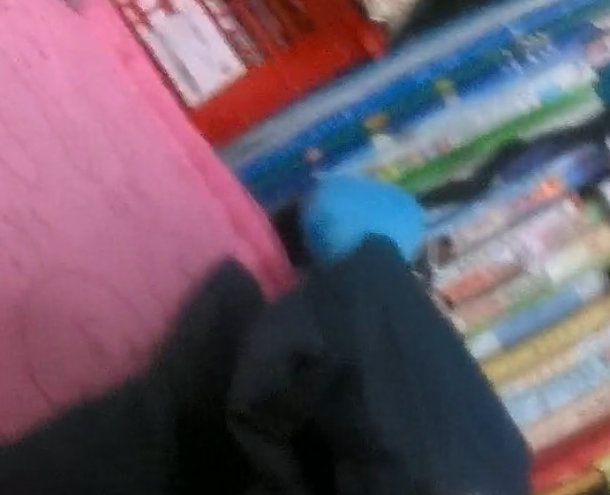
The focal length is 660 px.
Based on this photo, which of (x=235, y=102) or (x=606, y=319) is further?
(x=606, y=319)

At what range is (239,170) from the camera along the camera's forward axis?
0.440 metres

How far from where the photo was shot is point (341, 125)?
430 mm

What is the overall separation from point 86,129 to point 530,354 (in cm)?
37.7

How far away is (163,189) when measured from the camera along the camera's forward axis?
336 mm

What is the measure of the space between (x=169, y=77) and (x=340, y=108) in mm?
112

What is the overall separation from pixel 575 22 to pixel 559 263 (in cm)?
18.2

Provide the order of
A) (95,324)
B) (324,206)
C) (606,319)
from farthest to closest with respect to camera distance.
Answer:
(606,319) → (324,206) → (95,324)

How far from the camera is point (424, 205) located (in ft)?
1.438

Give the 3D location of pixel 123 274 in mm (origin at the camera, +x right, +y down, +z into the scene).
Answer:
(-72, 10, 254)

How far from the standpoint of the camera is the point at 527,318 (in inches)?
19.46

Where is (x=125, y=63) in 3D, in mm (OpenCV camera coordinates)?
(-107, -112, 377)

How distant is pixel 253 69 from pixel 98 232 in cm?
19.3

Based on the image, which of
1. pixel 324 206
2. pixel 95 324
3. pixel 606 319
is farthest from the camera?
pixel 606 319

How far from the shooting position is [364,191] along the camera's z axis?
0.409 m

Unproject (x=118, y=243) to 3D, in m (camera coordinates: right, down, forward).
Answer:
(-0.076, -0.003, 0.265)

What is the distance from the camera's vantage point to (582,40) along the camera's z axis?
39.8 centimetres

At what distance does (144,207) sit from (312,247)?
140 mm

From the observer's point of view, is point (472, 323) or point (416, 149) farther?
point (472, 323)

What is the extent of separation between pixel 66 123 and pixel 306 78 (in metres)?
0.174

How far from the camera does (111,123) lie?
1.049 feet

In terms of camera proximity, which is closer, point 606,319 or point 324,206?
point 324,206

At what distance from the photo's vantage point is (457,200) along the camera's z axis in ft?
1.448
